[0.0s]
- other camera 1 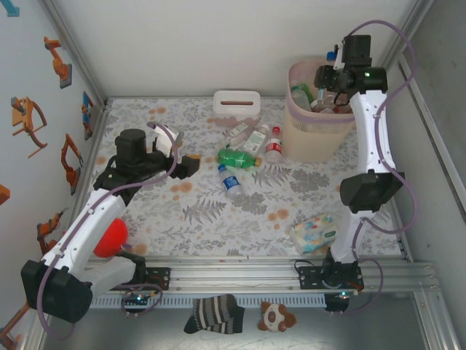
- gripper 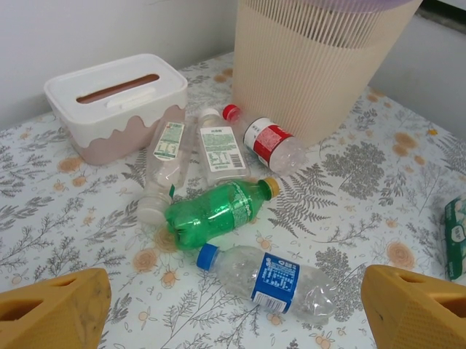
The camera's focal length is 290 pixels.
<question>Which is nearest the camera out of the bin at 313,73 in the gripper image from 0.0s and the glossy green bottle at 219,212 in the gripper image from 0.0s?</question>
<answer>the glossy green bottle</answer>
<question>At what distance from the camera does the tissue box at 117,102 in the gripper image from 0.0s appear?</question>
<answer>0.407 metres</answer>
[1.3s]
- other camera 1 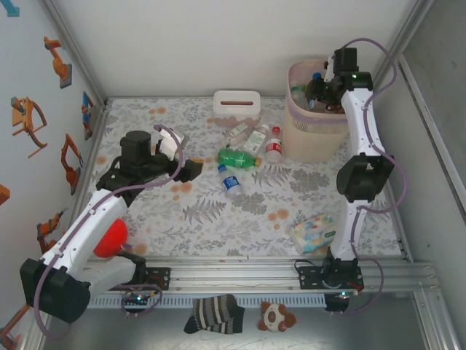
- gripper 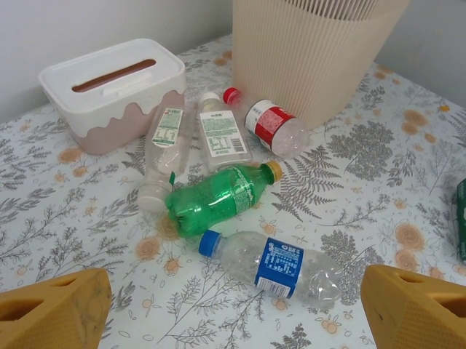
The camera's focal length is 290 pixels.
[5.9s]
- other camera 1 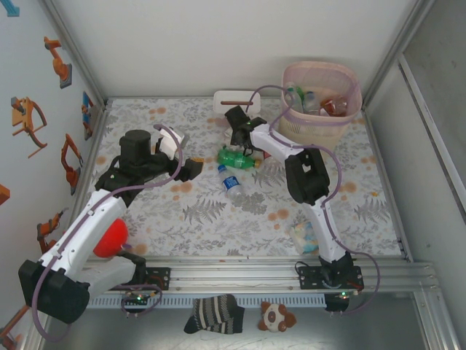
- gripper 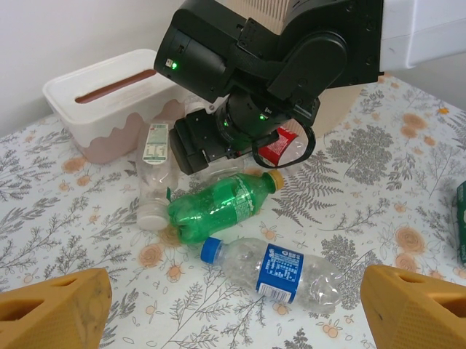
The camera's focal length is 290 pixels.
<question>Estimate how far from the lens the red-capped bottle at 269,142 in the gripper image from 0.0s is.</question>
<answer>0.432 metres</answer>
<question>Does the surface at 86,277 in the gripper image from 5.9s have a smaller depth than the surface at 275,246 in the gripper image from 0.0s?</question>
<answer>yes</answer>
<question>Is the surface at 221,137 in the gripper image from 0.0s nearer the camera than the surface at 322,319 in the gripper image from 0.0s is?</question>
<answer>no</answer>
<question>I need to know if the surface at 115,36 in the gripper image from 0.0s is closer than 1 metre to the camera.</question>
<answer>yes</answer>
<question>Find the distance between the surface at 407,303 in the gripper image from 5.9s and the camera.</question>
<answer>0.070 metres</answer>
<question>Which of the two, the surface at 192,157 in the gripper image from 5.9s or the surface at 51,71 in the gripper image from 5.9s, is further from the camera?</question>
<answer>the surface at 51,71 in the gripper image from 5.9s</answer>
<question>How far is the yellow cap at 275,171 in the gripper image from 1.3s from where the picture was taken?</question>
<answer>0.388 metres</answer>
